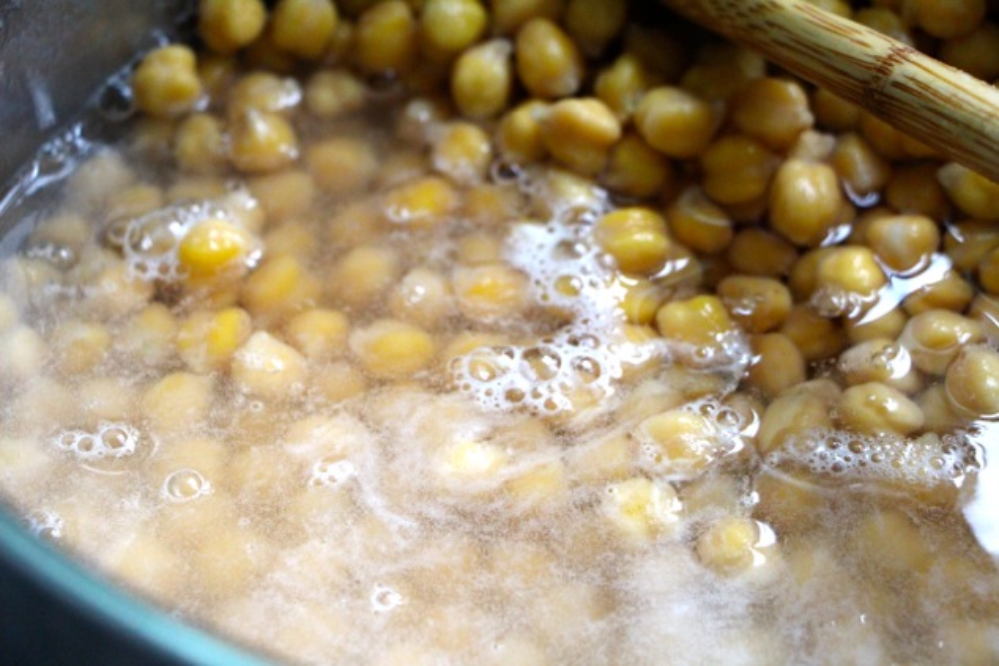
- How far should the jaws open to grab the yellow chickpea @ (805, 202) in centimetres? No need to be exact.
- 1 cm.
